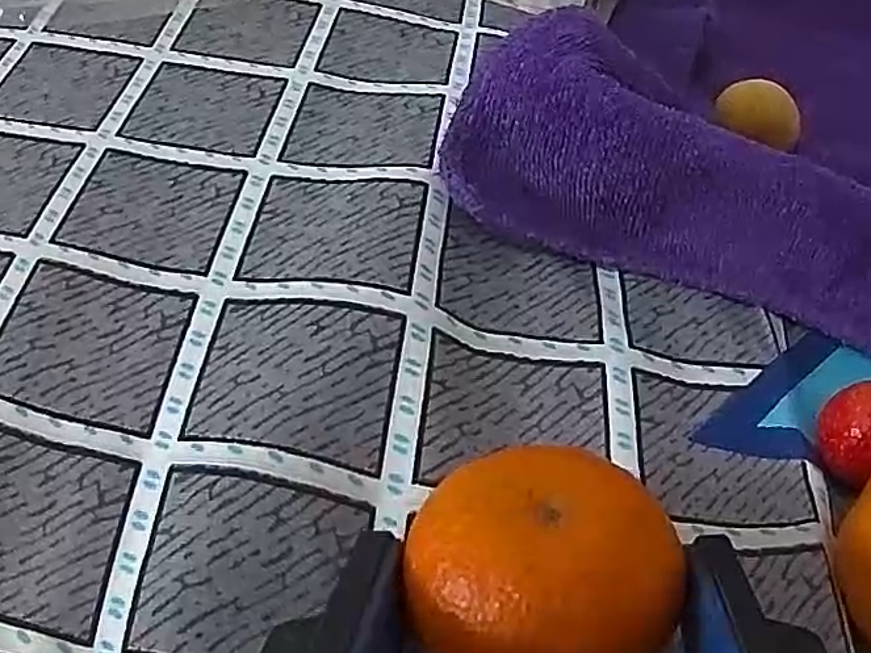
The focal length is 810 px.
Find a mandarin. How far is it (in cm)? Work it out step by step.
Pixel: (545, 576)
Endpoints: (403, 579), (683, 579)
Apparent size = 683 − 403 = 280 px
True size ≈ 3.8 cm
Depth = focal length × true size / apparent size = 810 × 3.8 / 280 = 11.0 cm
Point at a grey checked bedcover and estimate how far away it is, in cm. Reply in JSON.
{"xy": [33, 359], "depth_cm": 12.8}
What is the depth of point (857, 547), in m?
0.134
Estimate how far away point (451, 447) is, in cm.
13.9
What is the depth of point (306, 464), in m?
0.130
